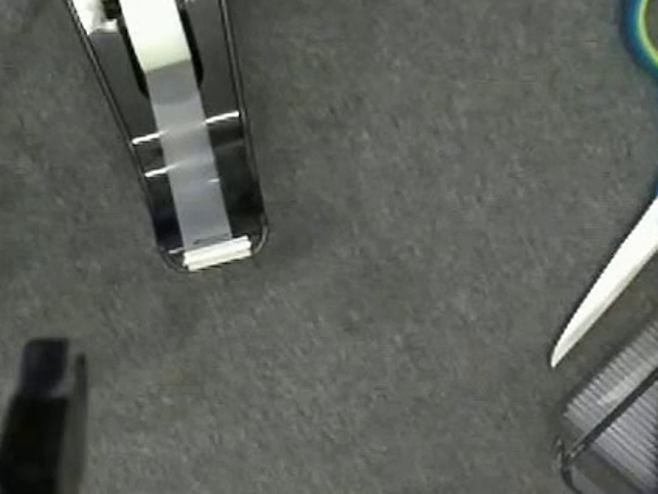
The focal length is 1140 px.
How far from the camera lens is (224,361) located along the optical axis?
0.52 metres

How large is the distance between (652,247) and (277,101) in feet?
0.60

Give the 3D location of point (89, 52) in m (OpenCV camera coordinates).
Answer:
(-0.094, -0.076, 0.437)

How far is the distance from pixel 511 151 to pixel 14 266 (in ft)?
0.74

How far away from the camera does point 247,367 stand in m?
0.52

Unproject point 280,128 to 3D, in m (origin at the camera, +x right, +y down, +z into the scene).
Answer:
(-0.022, -0.052, 0.500)

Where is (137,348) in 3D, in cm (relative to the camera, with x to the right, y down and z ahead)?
(-8.8, 4.7, 51.5)

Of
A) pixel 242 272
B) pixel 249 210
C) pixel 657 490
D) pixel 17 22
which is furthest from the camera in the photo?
pixel 657 490

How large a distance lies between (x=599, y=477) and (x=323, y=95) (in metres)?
0.23

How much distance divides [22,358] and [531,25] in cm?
26.8

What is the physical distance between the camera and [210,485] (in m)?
0.54

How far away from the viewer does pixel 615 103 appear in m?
0.52

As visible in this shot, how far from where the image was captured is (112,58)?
438 mm

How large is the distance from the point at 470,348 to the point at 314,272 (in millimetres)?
82

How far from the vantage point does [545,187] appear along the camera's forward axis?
521mm

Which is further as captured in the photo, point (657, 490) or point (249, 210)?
point (657, 490)

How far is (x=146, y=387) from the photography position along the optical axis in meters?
0.52

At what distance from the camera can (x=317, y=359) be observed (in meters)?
0.53

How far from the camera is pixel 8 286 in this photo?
19.77 inches

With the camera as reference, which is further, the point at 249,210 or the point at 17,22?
the point at 17,22

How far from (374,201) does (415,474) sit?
0.438ft

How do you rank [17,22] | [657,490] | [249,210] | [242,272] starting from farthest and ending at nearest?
[657,490] → [242,272] → [17,22] → [249,210]
